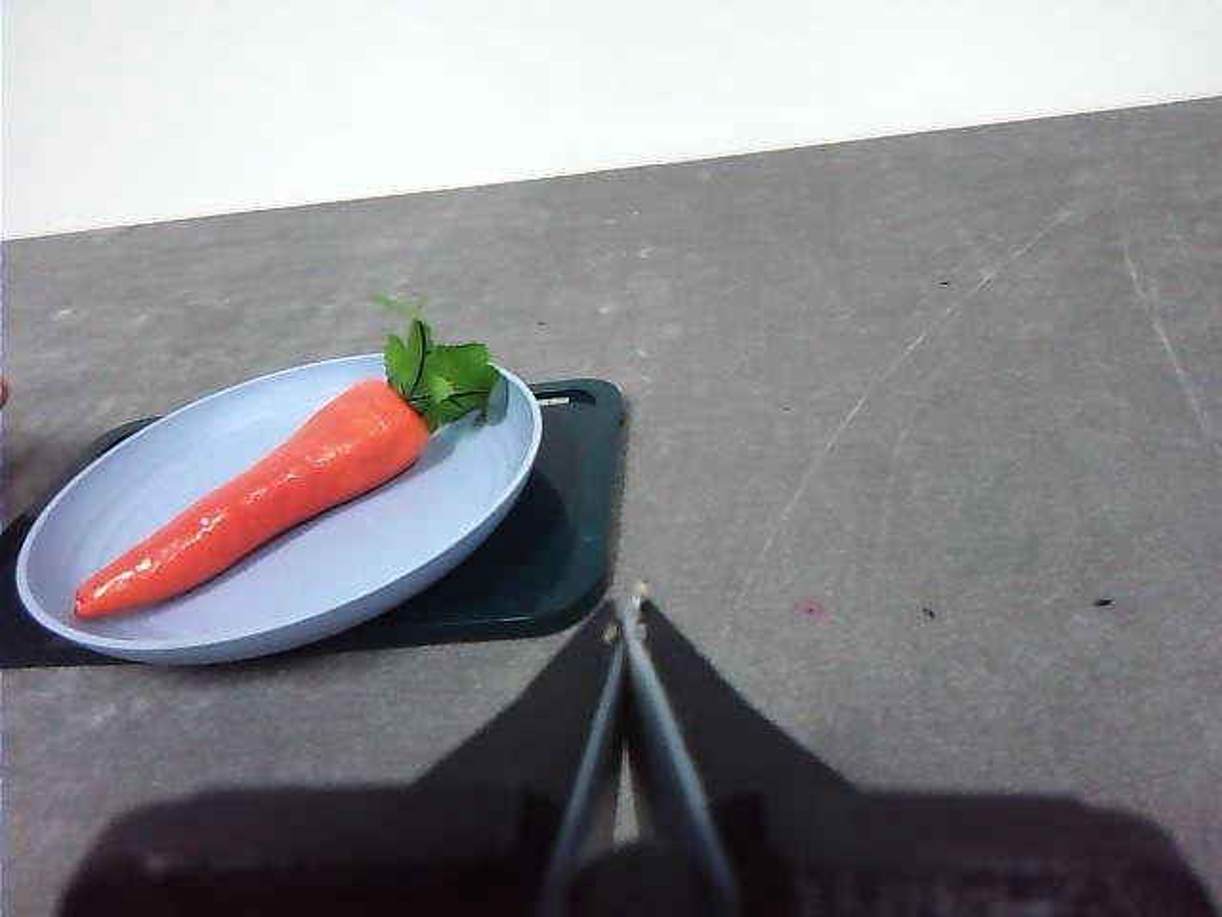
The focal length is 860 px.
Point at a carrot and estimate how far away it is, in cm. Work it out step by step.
Position in the image: (258, 501)
Endpoints: (148, 604), (470, 344)
Apparent size = √((470 - 148)² + (604 - 344)²) = 414 px
True size ≈ 15.8 cm
Distance = focal length · true size / apparent size = 860 · 15.8 / 414 = 32.8 cm
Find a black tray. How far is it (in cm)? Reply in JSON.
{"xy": [575, 518], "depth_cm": 33.1}
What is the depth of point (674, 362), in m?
0.437
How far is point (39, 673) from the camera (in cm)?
31.0
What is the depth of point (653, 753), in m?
0.100
